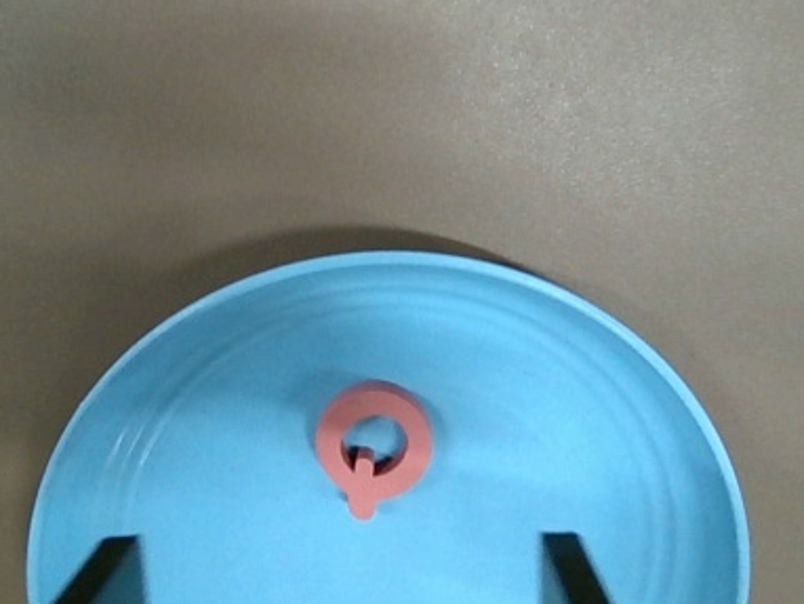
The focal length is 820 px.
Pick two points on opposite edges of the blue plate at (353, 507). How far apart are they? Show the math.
True size ~ 18.4 cm
Endpoints: (36, 507), (741, 507)
Size in the image = 741 - 36 = 705 px
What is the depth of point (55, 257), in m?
0.219
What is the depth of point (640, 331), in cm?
22.8
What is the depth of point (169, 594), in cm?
23.2
